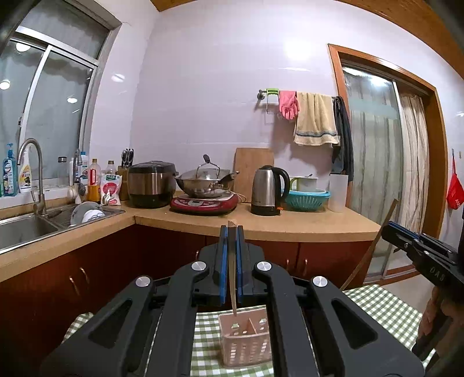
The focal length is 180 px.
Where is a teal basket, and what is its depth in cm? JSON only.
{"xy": [305, 202], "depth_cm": 86.8}
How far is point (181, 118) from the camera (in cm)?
123.7
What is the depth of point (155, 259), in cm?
73.7
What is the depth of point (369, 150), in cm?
122.6
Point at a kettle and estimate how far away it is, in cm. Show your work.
Location: (266, 197)
Opposite edges: (252, 189), (288, 193)
Span in the image = sqrt((288 - 252)**2 + (193 - 189)**2) = 36 px
Physical span ~ 17.3 cm
Depth = focal length * physical span / span in the image = 180 * 17.3 / 36 = 86.5 cm
